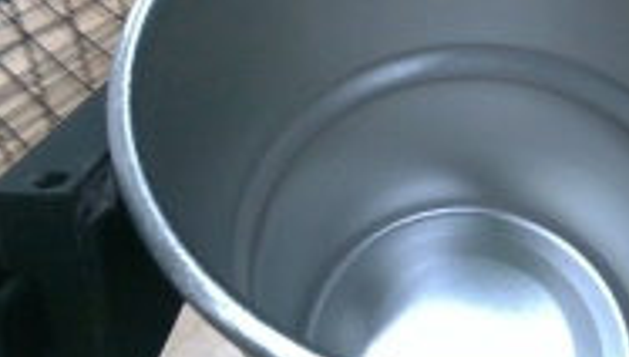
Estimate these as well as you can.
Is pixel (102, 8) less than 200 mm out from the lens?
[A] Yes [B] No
B
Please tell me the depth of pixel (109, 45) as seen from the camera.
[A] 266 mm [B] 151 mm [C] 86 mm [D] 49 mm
A
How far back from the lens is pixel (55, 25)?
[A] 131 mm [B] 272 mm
B
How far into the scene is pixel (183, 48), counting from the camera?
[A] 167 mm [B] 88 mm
B
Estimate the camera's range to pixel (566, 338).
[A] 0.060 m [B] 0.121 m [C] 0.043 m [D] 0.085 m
B
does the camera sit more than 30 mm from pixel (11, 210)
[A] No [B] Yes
B
